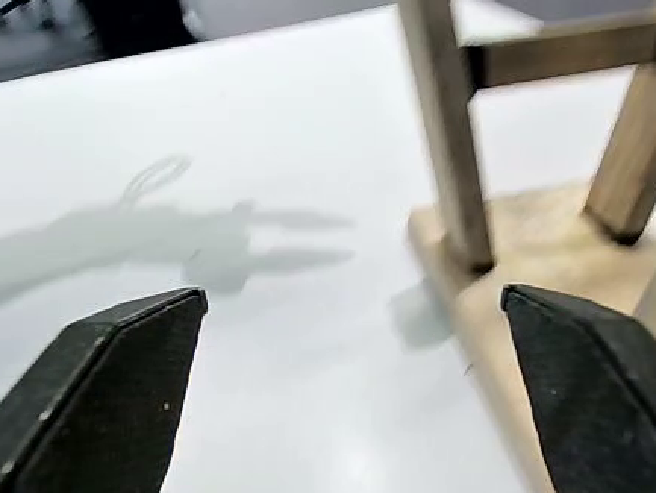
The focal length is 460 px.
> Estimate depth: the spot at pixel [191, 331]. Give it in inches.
Approximately 3.8 inches.
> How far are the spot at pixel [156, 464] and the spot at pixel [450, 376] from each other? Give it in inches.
Approximately 7.3 inches.
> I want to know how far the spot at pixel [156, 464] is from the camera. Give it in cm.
Approximately 7.9 centimetres.
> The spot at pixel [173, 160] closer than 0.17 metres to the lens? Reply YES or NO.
NO.
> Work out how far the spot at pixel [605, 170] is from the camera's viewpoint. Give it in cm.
Approximately 26.5 centimetres.
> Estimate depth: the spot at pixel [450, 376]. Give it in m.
Approximately 0.235 metres.
